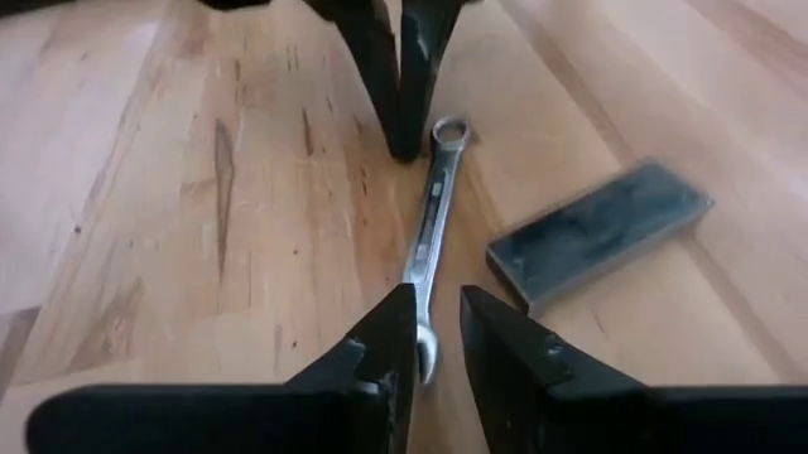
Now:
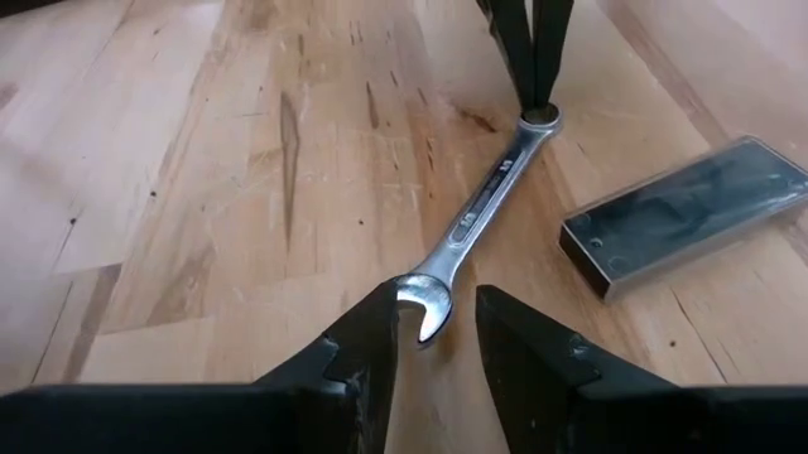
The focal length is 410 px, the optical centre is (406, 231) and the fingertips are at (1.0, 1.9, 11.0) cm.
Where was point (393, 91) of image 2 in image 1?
[328, 117]
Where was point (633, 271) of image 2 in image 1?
[552, 289]
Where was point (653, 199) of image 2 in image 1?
[569, 220]
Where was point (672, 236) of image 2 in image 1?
[586, 254]
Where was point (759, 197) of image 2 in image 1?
[662, 214]
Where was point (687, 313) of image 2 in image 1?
[602, 326]
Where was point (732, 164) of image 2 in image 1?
[639, 184]
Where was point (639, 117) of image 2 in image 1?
[560, 140]
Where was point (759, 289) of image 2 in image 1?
[664, 299]
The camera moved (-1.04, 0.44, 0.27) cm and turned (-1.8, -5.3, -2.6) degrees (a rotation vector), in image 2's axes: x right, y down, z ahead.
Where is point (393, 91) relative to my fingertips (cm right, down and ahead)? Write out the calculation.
Same point in image 1: (328, 117)
Lens distortion: small
With the camera's turn undone = (328, 117) rotated by (1.8, 5.3, 2.6) degrees = (372, 102)
Parallax in x = 372 - 393 = -21 px
Pixels from centre = 372 - 406 = -34 px
Depth = (focal length · move right - pixels from centre · move ahead) / parallax = (410 · (-1.04) - (-34) · 0.27) / (-21) = (-426.4 - (-9.18)) / (-21) = -417.22 / (-21) = 19.9 cm
Right of the camera = (x - centre x) · depth / focal length = (393 - 406) · 19.9 / 410 = -0.6 cm
Down from the camera = (y - centre y) · depth / focal length = (91 - 231) · 19.9 / 410 = -6.8 cm
From the fingertips = (right, down, depth) - fingertips = (-0.6, -6.8, 19.9) - (1.0, 1.9, 11.0) = (-1.6, -8.7, 8.9) cm
If I closed now, would that point be between the fingertips? no
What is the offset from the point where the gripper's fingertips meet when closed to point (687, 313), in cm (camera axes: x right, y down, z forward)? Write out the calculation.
Same point in image 1: (602, 326)
Lens distortion: small
With the camera's turn undone = (602, 326) rotated by (1.8, 5.3, 2.6) degrees = (645, 327)
Parallax in x = 645 - 687 = -42 px
Pixels from centre = 645 - 406 = 239 px
Depth = (focal length · move right - pixels from centre · move ahead) / parallax = (410 · (-1.04) - 239 · 0.27) / (-42) = (-426.4 - 64.53) / (-42) = -490.93 / (-42) = 11.7 cm
Right of the camera = (x - centre x) · depth / focal length = (687 - 406) · 11.7 / 410 = 8.0 cm
Down from the camera = (y - centre y) · depth / focal length = (313 - 231) · 11.7 / 410 = 2.3 cm
From the fingertips = (right, down, depth) - fingertips = (8.0, 2.3, 11.7) - (1.0, 1.9, 11.0) = (7.0, 0.4, 0.7) cm
If I closed now, would that point be between the fingertips? no
